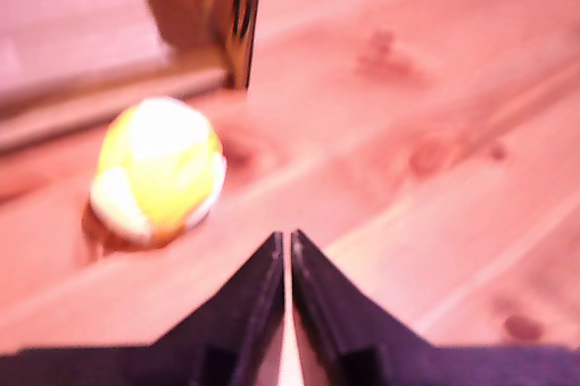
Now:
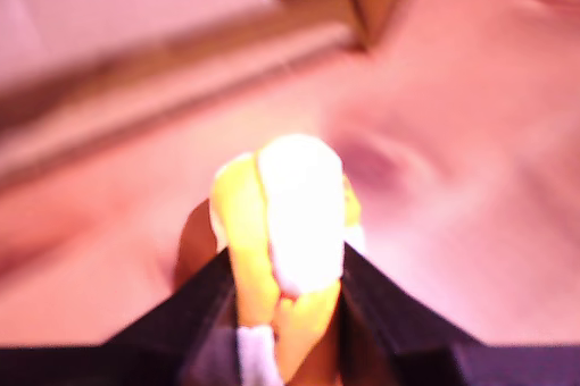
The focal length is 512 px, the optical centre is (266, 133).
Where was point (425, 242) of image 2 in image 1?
[265, 197]
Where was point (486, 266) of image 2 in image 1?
[303, 211]
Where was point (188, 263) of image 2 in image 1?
hidden
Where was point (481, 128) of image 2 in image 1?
[311, 135]
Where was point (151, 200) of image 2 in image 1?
[86, 171]
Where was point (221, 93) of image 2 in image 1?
hidden
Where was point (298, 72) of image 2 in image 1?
[193, 101]
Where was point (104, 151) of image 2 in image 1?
[58, 144]
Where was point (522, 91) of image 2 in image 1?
[341, 115]
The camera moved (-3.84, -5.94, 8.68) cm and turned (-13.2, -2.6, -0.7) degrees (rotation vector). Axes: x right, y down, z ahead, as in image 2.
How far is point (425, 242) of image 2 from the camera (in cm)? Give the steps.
Match in image 1: (265, 197)
Lens distortion: small
Corrected for the turn = (265, 197) rotated by (13.2, 2.6, 0.7) degrees = (288, 79)
Shift in y = 79 − 242 = -163 px
Pixels from centre = 79 − 133 = -54 px
Depth = (focal length × move down − pixels from centre × move ahead) ÷ shift = (512 × (-5.94) − (-54) × 8.68) ÷ (-163) = (-3041.28 − (-468.72)) ÷ (-163) = -2572.56 ÷ (-163) = 15.8 cm
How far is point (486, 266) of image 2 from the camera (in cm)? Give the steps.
Match in image 1: (303, 211)
Lens distortion: small
Corrected for the turn = (303, 211) rotated by (13.2, 2.6, 0.7) degrees = (326, 93)
Shift in y = 93 − 266 = -173 px
Pixels from centre = 93 − 133 = -40 px
Depth = (focal length × move down − pixels from centre × move ahead) ÷ shift = (512 × (-5.94) − (-40) × 8.68) ÷ (-173) = (-3041.28 − (-347.2)) ÷ (-173) = -2694.08 ÷ (-173) = 15.6 cm
